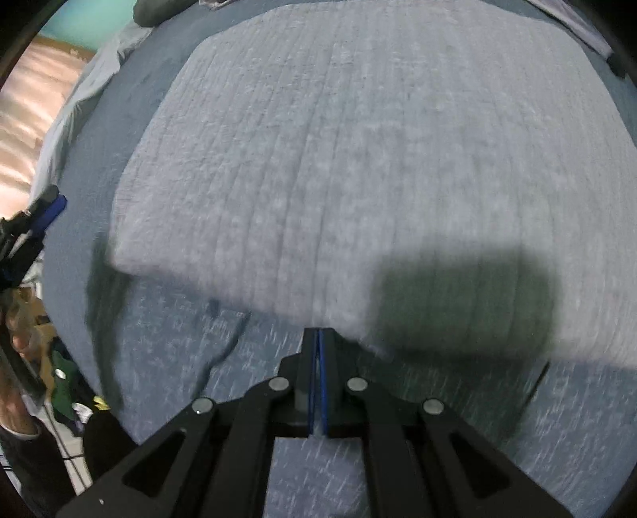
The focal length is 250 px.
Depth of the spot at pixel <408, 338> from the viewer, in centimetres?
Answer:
10.2 cm
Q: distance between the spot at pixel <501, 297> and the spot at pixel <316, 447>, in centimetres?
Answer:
12.3 cm
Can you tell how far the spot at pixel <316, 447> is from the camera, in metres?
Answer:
0.116 m
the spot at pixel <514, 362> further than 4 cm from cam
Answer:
yes
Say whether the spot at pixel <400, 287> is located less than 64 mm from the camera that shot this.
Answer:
no
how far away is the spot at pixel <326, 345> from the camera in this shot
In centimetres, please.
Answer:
9.8 cm
